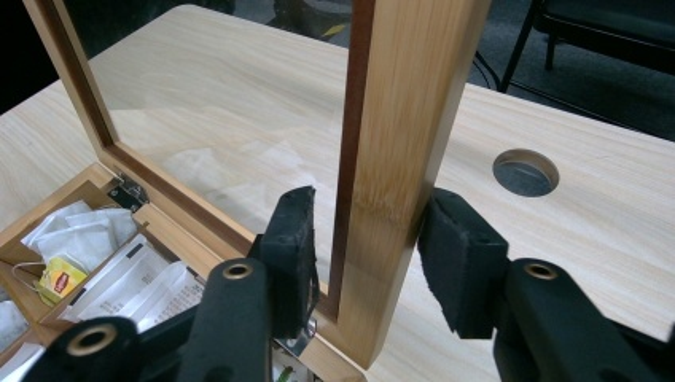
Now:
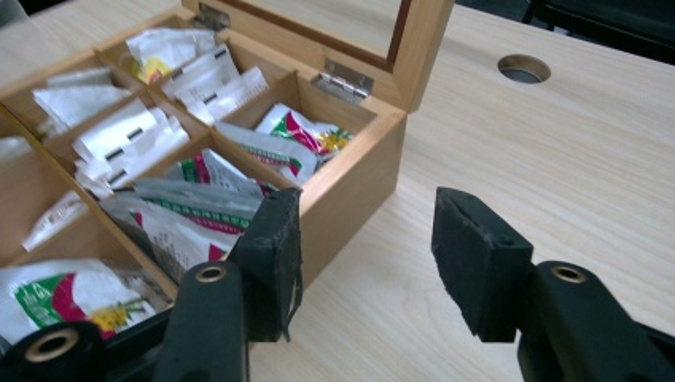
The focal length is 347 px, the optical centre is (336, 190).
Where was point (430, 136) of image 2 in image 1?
[414, 295]
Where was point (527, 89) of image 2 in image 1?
[532, 207]
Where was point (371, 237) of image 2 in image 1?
out of view
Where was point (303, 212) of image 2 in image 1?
out of view
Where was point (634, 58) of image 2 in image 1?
[662, 144]
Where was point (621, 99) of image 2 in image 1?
[653, 215]
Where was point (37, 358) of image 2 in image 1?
on the gripper
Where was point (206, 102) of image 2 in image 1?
hidden
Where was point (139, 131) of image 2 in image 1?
out of view
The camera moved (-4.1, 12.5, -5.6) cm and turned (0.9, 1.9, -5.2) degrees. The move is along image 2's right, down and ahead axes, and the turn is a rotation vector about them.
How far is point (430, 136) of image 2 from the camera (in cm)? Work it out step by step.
In image 1: (414, 295)
Lens distortion: small
Corrected for the turn = (414, 295) rotated by (-0.9, -1.9, 5.2) degrees = (392, 306)
Parallax in y = 306 - 136 = 170 px
Pixels from centre = 306 - 190 = 116 px
Depth = (focal length * move down - pixels from centre * move ahead) / parallax = (347 * 12.5 - 116 * (-5.6)) / 170 = (4337.5 - (-649.6)) / 170 = 4987.1 / 170 = 29.3 cm
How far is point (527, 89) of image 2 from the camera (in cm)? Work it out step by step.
In image 1: (532, 207)
Lens distortion: small
Corrected for the turn = (532, 207) rotated by (-0.9, -1.9, 5.2) degrees = (515, 229)
Parallax in y = 229 - 89 = 140 px
Pixels from centre = 229 - 190 = 39 px
Depth = (focal length * move down - pixels from centre * move ahead) / parallax = (347 * 12.5 - 39 * (-5.6)) / 140 = (4337.5 - (-218.4)) / 140 = 4555.9 / 140 = 32.5 cm
